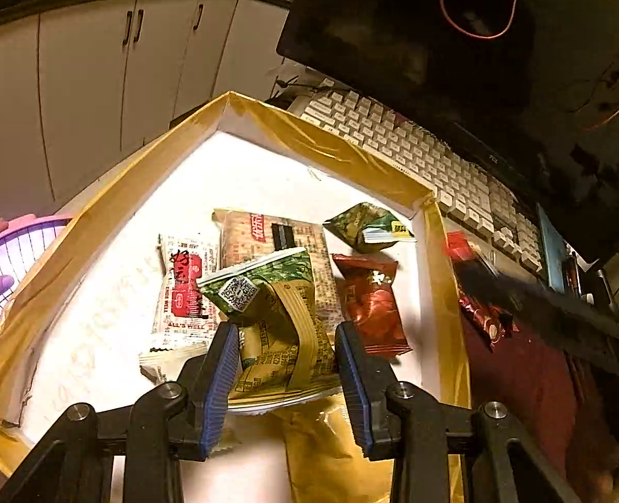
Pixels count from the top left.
Find which of the green-and-gold packet at pixel (280, 322) and the point at (206, 10) lies farther from the camera. Answer: point at (206, 10)
In this image, is the box at pixel (95, 229) over 30 centimetres away from the camera? Answer: Nope.
Of the point at (259, 48) and the point at (50, 374), which sits deeper in the scene? Answer: point at (259, 48)
State how much farther from the camera the point at (311, 239) is than the point at (501, 282). Measure in cm. No need to be exact. Answer: 6
How far apart, point to point, are the box at pixel (95, 229) and the green-and-gold packet at pixel (280, 322), in cm? No need to be exact. Answer: 11
What depth would a depth sensor at the camera report for the point at (304, 57), in cm? No need to be exact. Answer: 39
So how far away from us is the point at (502, 282) in this picture, in cm? No need to be exact. Answer: 15
